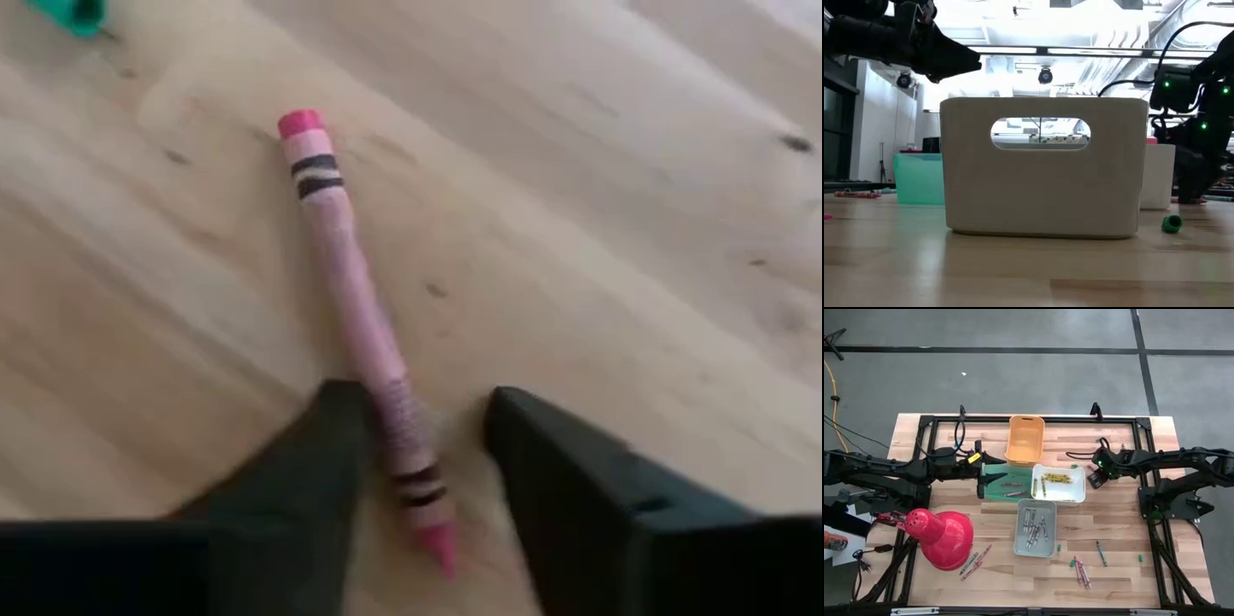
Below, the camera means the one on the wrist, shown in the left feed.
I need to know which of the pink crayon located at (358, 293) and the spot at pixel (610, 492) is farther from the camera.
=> pink crayon located at (358, 293)
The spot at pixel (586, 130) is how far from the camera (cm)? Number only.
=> 10.1
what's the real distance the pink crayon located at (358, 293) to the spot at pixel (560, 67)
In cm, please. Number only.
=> 5.4
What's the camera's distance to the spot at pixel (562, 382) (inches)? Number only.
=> 4.0
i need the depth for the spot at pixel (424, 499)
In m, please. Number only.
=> 0.096
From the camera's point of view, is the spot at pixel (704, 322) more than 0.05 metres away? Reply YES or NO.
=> YES.
